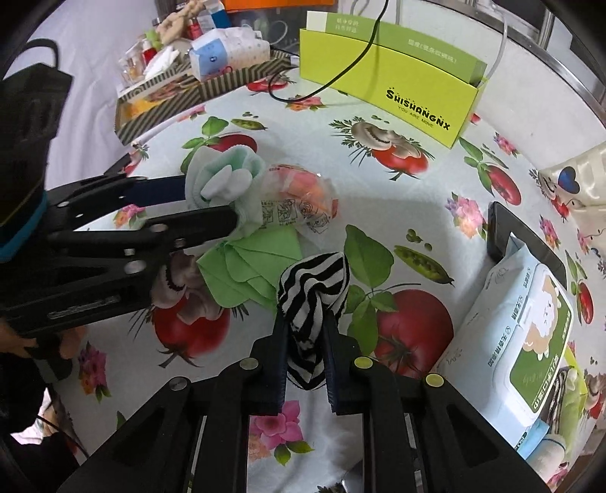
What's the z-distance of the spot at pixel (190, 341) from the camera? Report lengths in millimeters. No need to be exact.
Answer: That's 145 millimetres.
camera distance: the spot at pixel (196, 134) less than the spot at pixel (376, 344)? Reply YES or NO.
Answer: NO
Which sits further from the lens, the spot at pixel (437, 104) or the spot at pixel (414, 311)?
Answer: The spot at pixel (437, 104) lies farther out.
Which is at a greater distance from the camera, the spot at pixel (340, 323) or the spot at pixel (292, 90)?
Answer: The spot at pixel (292, 90) is more distant.
